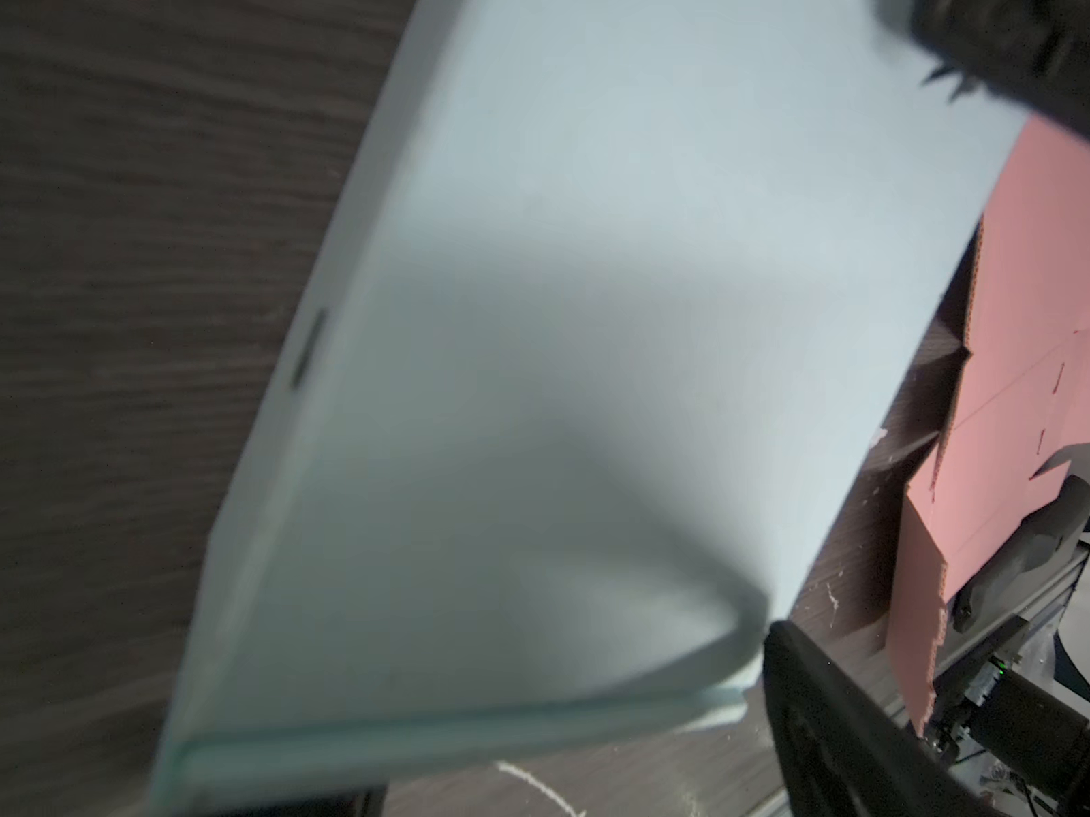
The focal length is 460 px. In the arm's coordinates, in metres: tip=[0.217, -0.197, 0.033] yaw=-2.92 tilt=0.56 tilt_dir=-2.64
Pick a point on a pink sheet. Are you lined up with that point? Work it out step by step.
Pink sheet: pixel (1061, 333)
Going straight down, the gripper lands at: (526, 581)
Error right in the picture ≈ 0.336 m
Error up in the picture ≈ 0.023 m
Picture right, in the arm's axes = (cos(yaw), sin(yaw)) = (cos(-2.92), sin(-2.92)) = (-0.976, -0.220)
Picture up, in the arm's axes = (-sin(yaw), cos(yaw)) = (0.220, -0.976)
Move = error right * picture right + error up * picture up = 0.336 * (-0.976, -0.220) + 0.023 * (0.220, -0.976) = (-0.323, -0.096) m
Goal = tip + move = (0.217, -0.197) + (-0.323, -0.096) = (-0.106, -0.293) m
Length of the move = sqrt((-0.323)^2 + (-0.096)^2) = 0.337 m
Lined up (within 0.02 m)? 0.337 >= 0.02, so no
